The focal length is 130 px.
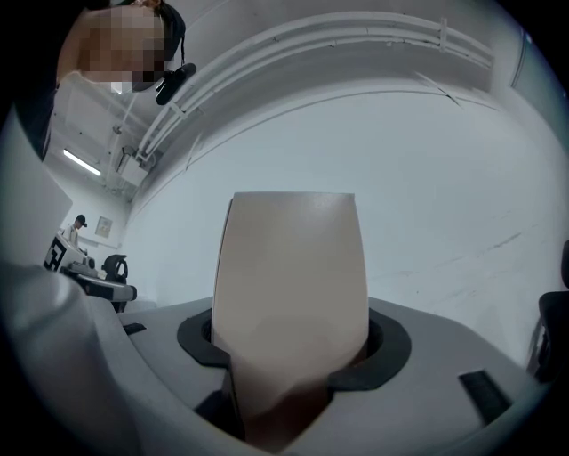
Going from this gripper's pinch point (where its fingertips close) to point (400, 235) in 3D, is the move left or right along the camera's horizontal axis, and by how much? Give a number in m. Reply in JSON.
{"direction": "right", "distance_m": 0.362}

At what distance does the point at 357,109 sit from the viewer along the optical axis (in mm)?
578

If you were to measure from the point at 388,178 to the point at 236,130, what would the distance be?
45.26 inches

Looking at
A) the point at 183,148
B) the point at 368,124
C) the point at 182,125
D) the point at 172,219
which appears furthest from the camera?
the point at 182,125

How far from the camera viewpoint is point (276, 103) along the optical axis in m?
0.991

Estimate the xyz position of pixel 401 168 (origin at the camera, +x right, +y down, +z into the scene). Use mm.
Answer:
(442, -223, 402)

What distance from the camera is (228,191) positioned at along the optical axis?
71.3 cm

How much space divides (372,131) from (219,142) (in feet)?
3.844

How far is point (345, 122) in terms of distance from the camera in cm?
57.4

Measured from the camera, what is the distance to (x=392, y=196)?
390 millimetres

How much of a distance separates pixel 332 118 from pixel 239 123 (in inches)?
37.96

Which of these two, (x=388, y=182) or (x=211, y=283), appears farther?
(x=211, y=283)

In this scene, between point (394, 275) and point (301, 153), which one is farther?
point (301, 153)

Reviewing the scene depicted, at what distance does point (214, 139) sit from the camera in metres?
1.201

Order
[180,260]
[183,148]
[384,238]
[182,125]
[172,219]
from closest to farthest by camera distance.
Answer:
[384,238] → [180,260] → [172,219] → [183,148] → [182,125]

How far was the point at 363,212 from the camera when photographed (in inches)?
16.31

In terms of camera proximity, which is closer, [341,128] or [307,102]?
[341,128]

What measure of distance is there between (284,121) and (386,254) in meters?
0.929

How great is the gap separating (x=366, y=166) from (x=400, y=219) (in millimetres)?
244

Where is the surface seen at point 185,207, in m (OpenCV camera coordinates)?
(-0.771, -0.146, 0.871)

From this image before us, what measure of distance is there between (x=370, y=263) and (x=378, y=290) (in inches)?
3.36

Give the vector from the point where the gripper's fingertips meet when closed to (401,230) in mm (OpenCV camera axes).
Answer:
(369, -41, 243)

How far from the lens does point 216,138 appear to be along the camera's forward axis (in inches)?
46.72

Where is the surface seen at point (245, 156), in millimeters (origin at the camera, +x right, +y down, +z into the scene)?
(-257, -438, 764)

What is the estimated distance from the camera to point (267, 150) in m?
0.705

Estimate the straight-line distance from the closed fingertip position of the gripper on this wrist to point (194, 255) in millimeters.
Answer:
766

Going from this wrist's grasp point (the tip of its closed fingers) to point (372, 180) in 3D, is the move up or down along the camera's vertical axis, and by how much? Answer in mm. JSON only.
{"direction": "up", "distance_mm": 224}
